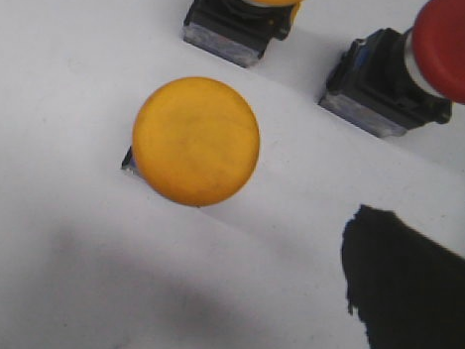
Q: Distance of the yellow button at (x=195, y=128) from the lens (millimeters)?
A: 141 mm.
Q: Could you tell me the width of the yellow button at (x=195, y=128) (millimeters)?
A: 37 mm.
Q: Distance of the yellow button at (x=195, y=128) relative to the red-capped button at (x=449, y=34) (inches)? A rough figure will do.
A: 3 in.
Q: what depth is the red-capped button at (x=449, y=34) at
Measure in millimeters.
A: 155 mm.
